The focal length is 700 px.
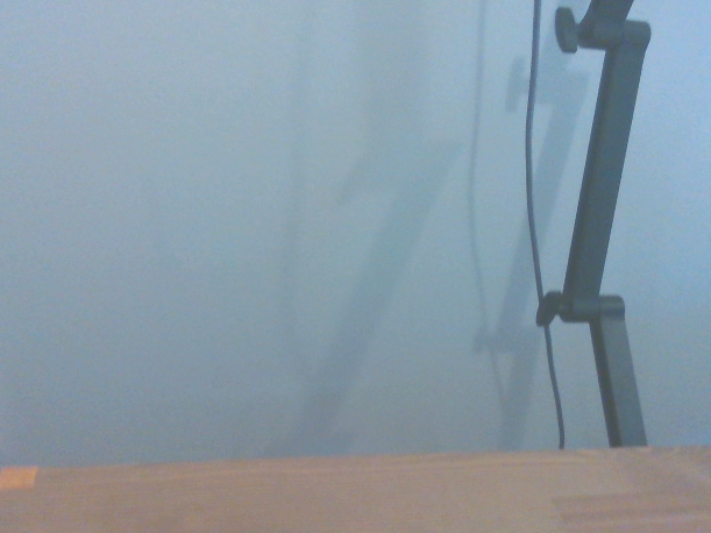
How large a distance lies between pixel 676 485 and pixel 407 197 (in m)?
0.39

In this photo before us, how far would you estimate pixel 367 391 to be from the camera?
876mm

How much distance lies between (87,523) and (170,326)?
406mm

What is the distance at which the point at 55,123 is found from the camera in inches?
26.44

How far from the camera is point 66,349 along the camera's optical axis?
781 millimetres

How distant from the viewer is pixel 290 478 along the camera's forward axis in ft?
1.45

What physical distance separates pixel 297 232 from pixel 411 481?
365 mm

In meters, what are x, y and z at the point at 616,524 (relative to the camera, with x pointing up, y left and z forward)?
(-0.165, -0.167, 0.454)

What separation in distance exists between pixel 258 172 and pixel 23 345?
0.32 metres

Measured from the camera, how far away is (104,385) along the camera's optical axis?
810 millimetres

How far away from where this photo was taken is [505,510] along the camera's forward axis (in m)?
0.45

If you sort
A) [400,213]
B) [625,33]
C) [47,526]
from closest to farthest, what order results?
[47,526] < [625,33] < [400,213]

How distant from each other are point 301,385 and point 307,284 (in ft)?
0.46

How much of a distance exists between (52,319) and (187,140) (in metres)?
0.25

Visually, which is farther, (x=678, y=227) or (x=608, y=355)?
(x=678, y=227)

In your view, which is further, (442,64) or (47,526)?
(442,64)

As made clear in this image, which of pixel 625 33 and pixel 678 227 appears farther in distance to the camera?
pixel 678 227

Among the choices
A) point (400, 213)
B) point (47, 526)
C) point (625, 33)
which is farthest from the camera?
point (400, 213)

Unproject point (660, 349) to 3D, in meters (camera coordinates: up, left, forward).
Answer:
(-0.108, -0.393, 0.918)

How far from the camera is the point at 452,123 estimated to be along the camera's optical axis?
73.3cm

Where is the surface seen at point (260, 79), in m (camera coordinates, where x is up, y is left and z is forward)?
(0.180, 0.092, 0.682)

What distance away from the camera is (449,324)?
0.85 m

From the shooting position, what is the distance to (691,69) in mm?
746
